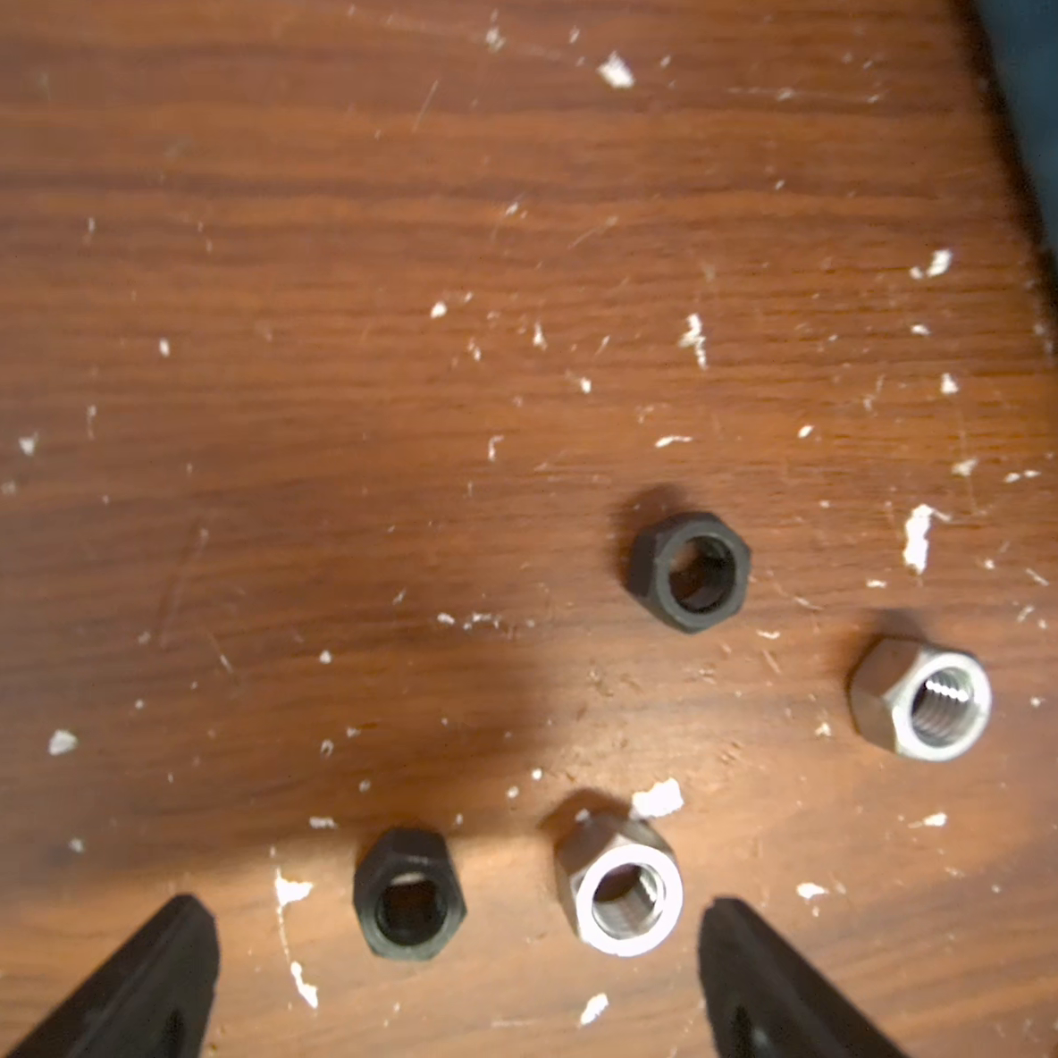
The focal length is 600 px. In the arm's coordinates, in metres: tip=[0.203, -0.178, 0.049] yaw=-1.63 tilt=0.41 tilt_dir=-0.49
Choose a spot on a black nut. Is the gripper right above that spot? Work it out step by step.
Black nut: at (408, 904)
Going straight down, the gripper lands at: (422, 810)
Offset right in the picture ≈ -0.003 m
Offset up in the picture ≈ -0.015 m
Picture right, in the arm's axes = (cos(yaw), sin(yaw)) = (cos(-1.63), sin(-1.63)) = (-0.059, -0.998)
Picture up, in the arm's axes = (-sin(yaw), cos(yaw)) = (0.998, -0.059)
Move = offset right * picture right + offset up * picture up = -0.003 * (-0.059, -0.998) + (-0.015) * (0.998, -0.059) = (-0.015, 0.004) m
Target = tip + move = (0.203, -0.178) + (-0.015, 0.004) = (0.188, -0.174) m
Distance to move = sqrt((-0.015)^2 + 0.004^2) = 0.016 m
Lined up (within 0.02 m)? 0.016 < 0.02, so yes
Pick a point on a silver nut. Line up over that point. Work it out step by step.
Silver nut: at (617, 897)
Going straight down, the gripper lands at: (422, 810)
Offset right in the picture ≈ 0.042 m
Offset up in the picture ≈ -0.020 m
Picture right, in the arm's axes = (cos(yaw), sin(yaw)) = (cos(-1.63), sin(-1.63)) = (-0.059, -0.998)
Picture up, in the arm's axes = (-sin(yaw), cos(yaw)) = (0.998, -0.059)
Move = offset right * picture right + offset up * picture up = 0.042 * (-0.059, -0.998) + (-0.020) * (0.998, -0.059) = (-0.022, -0.041) m
Target = tip + move = (0.203, -0.178) + (-0.022, -0.041) = (0.181, -0.219) m
Distance to move = sqrt((-0.022)^2 + (-0.041)^2) = 0.047 m
Already lined up (within 0.02 m)? 0.047 >= 0.02, so no
